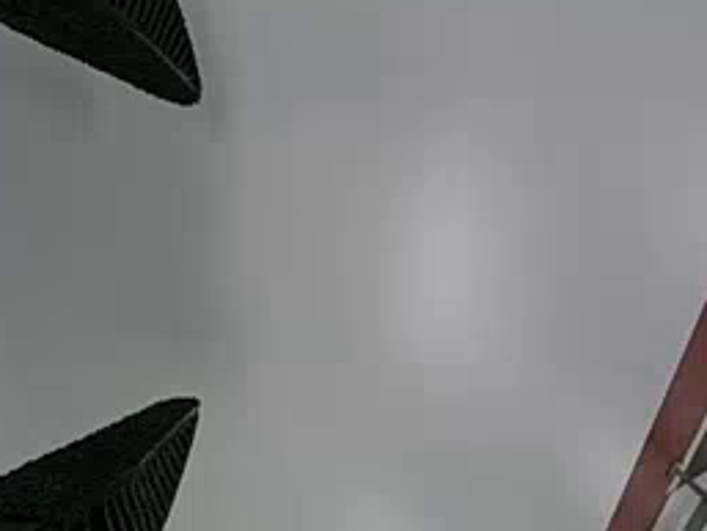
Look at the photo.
Input: Of the two, pixel (x=270, y=504) and pixel (x=510, y=59), which one is farther back? Return JSON.
Output: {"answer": "pixel (x=270, y=504)"}
Input: Of the two, pixel (x=370, y=155) and pixel (x=680, y=524), which one is farther back? Return JSON.
Output: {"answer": "pixel (x=680, y=524)"}
Input: Of the two, pixel (x=127, y=309) and pixel (x=579, y=386), which one is farther back? Return JSON.
Output: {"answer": "pixel (x=579, y=386)"}
Input: How far off is pixel (x=405, y=171) from whoever took this picture in mm? Return JSON.
Output: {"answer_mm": 274}
Input: Between pixel (x=405, y=171) and pixel (x=579, y=386), what's the distance in mm? Return JSON.
Output: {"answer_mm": 273}
